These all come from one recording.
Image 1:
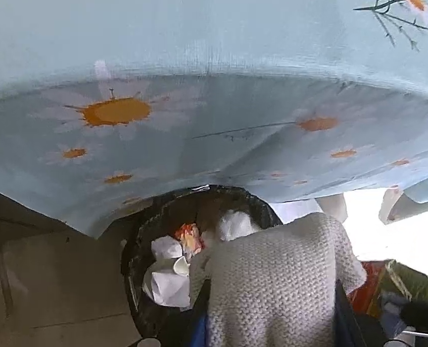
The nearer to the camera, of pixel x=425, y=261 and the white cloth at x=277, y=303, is the white cloth at x=277, y=303.
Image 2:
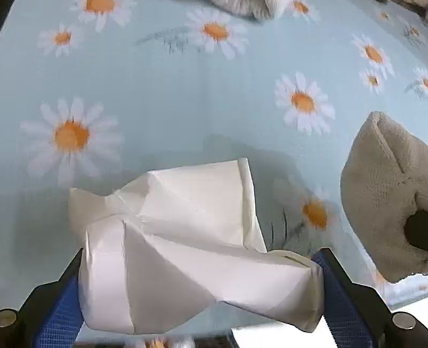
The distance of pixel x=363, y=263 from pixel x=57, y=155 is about 227 mm.
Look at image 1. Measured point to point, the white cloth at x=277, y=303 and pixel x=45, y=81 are 96 mm apart.
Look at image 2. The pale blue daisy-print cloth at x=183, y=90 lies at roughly 236 mm from the camera.
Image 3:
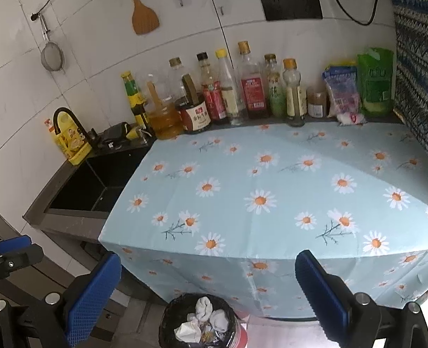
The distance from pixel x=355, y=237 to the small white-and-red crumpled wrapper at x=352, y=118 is 390 mm.
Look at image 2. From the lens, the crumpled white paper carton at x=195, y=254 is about 88 mm away.
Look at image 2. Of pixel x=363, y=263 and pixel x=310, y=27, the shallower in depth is pixel x=363, y=263.
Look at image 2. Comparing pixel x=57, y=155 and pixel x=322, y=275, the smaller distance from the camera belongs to pixel x=322, y=275.
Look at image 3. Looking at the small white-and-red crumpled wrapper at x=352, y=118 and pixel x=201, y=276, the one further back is the small white-and-red crumpled wrapper at x=352, y=118.
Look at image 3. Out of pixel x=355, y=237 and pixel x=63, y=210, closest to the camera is pixel x=355, y=237.
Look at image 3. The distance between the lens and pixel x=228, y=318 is 559 mm.
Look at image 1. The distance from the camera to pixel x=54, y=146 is 126 mm.
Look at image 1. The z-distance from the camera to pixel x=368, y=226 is 1113 mm.
